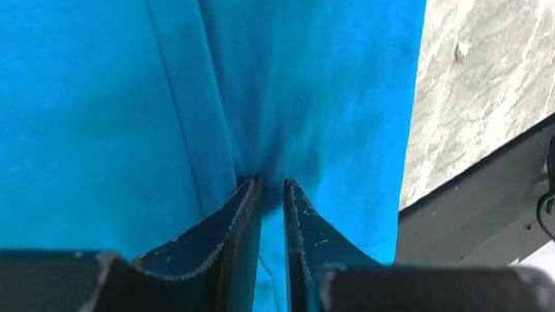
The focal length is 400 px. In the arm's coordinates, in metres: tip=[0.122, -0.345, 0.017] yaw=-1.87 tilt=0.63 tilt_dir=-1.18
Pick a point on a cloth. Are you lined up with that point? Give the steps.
Cloth: at (173, 44)
Where the gripper would land if lowered straight down: (266, 180)
Gap right in the image ~ -0.028 m
Gap up in the image ~ 0.055 m
Image right, in the arm's axes = (cos(yaw), sin(yaw)) = (cos(-1.87), sin(-1.87)) = (-0.295, -0.956)
Image up, in the arm's axes = (-sin(yaw), cos(yaw)) = (0.956, -0.295)
Move = gap right * image right + gap up * image up = -0.028 * (-0.295, -0.956) + 0.055 * (0.956, -0.295) = (0.061, 0.011) m
New position = tip + move = (0.122, -0.345) + (0.061, 0.011) = (0.183, -0.334) m
Length of the move = sqrt(0.061**2 + 0.011**2) = 0.062 m
Lined up (within 0.02 m)? 0.062 >= 0.02, so no
